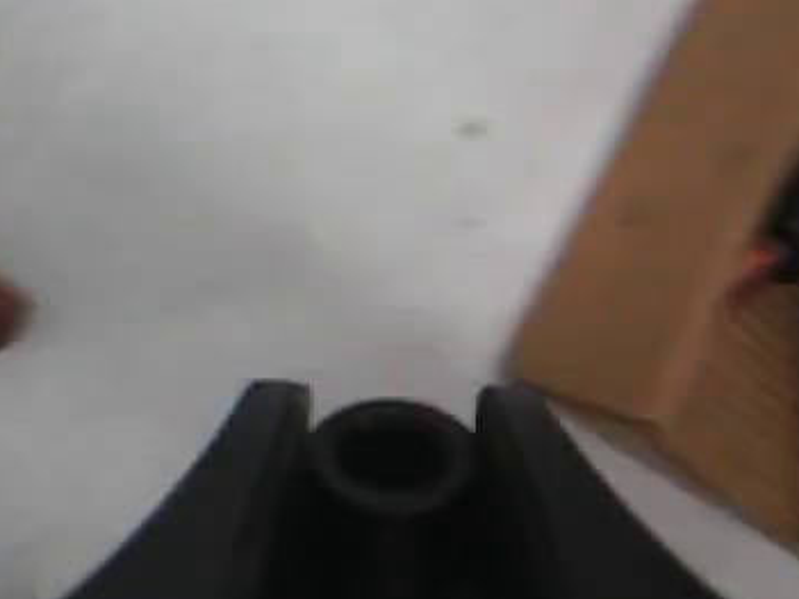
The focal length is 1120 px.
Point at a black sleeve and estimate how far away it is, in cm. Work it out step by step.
Location: (383, 581)
Edge pixels: (313, 577), (468, 583)
Size in pixels = √((468 − 313)² + (583 − 577)²) = 155 px
True size ≈ 1.5 cm
Depth = focal length × true size / size in pixels = 1120 × 1.5 / 155 = 10.8 cm
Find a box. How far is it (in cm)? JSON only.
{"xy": [674, 217], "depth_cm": 19.6}
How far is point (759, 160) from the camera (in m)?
0.189
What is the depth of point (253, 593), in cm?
7.9
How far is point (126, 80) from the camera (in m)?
0.173
